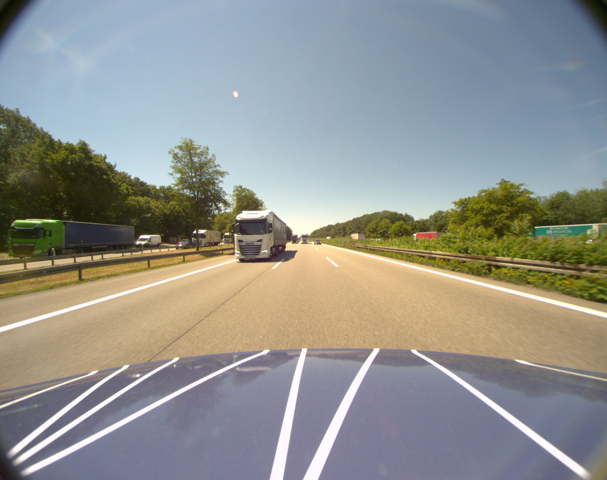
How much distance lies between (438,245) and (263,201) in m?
38.5

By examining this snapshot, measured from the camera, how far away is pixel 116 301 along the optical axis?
6.41 m

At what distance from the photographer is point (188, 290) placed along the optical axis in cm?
729

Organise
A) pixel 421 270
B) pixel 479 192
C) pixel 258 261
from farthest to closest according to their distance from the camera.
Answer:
pixel 479 192 > pixel 258 261 > pixel 421 270

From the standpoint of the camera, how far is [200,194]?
26714 millimetres

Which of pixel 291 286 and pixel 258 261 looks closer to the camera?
pixel 291 286

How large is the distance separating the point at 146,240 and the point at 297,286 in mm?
47177

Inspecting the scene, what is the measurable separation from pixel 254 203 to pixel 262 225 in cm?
3177

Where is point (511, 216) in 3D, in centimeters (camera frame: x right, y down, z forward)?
(3140, -389, 3241)

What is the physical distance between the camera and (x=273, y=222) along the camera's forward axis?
1812cm

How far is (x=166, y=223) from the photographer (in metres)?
63.3

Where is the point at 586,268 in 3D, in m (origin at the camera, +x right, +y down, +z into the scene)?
(6.96, 0.64, 5.27)

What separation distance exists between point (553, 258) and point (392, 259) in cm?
977

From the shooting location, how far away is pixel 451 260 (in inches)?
392

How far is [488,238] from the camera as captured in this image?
9296 mm

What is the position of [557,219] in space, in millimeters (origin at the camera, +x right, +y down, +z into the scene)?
(72985, -6604, 61559)

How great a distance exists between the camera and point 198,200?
94.4ft

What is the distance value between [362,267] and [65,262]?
83.8 ft

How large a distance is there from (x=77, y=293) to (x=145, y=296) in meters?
2.97

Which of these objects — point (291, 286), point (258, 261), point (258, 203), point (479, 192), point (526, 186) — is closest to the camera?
point (291, 286)

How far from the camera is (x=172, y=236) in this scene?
64065 millimetres

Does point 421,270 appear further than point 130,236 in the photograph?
No

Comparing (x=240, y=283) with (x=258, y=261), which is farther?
(x=258, y=261)
